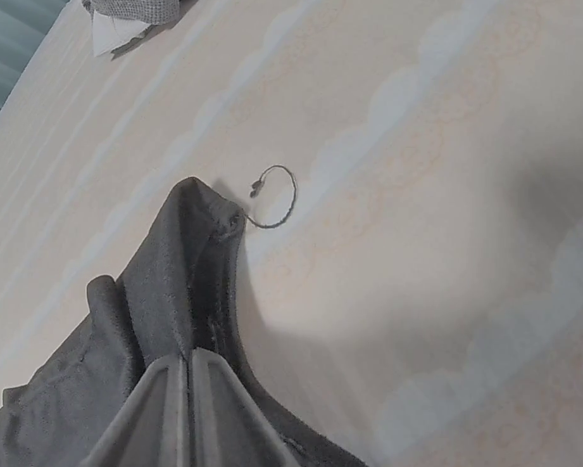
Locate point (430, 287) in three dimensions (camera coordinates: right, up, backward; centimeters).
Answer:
(3.9, -1.5, -9.4)

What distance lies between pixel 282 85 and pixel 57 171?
24.9 cm

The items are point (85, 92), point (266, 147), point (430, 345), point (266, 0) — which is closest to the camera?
point (430, 345)

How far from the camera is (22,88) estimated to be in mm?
635

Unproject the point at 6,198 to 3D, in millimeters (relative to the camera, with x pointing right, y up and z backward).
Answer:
(-402, 40, -348)

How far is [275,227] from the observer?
124mm

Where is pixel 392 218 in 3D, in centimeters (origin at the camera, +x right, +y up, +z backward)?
(3.1, 0.4, -10.4)

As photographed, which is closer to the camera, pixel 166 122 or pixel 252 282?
pixel 252 282

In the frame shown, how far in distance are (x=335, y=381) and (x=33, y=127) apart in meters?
0.525

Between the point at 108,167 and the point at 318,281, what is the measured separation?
173 millimetres

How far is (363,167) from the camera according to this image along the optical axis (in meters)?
0.113

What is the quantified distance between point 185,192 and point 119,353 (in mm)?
75

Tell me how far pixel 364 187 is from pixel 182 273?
69 mm

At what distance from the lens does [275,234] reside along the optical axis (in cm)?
12.3

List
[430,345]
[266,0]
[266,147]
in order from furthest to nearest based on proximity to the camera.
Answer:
[266,0] > [266,147] > [430,345]

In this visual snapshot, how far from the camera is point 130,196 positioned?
176mm

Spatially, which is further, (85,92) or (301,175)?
(85,92)

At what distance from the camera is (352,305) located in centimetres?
10.3

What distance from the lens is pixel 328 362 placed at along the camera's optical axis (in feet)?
0.332

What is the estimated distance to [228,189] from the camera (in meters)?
0.140

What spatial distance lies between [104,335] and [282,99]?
0.438ft

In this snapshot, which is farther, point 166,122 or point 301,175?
point 166,122

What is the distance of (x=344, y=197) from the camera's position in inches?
4.48
